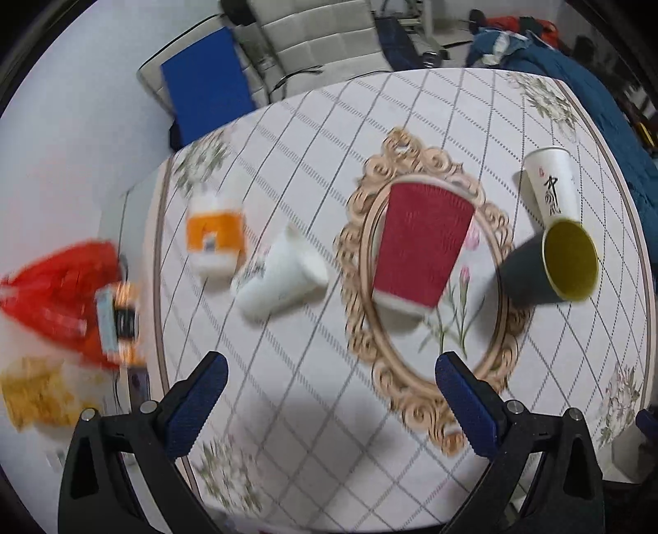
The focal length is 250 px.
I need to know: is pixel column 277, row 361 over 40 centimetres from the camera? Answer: No.
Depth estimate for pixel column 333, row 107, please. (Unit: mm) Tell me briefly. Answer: Along the camera's viewing axis, pixel column 333, row 107 is 331 millimetres out.
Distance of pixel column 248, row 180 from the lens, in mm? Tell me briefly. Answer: From the viewpoint of this photo, pixel column 248, row 180 is 345 millimetres away.
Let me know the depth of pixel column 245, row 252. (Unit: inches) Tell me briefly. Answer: From the lens, pixel column 245, row 252 is about 12.5 inches away.
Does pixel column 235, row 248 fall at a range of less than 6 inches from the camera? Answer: No.
